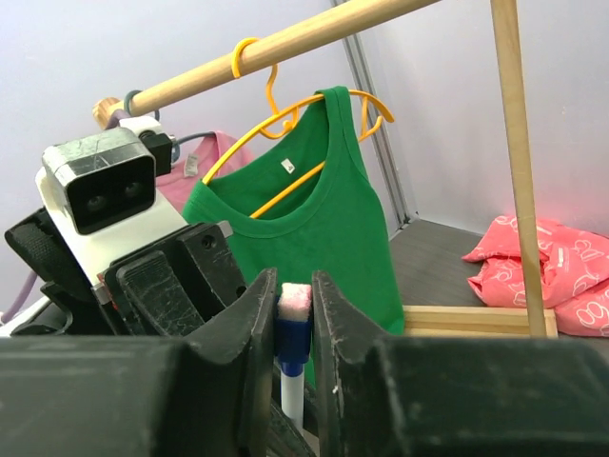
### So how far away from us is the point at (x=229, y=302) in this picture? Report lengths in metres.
0.190 metres

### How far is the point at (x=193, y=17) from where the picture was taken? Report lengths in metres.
0.670 metres

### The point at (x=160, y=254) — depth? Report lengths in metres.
0.181 metres

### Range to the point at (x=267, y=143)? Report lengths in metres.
0.786 metres

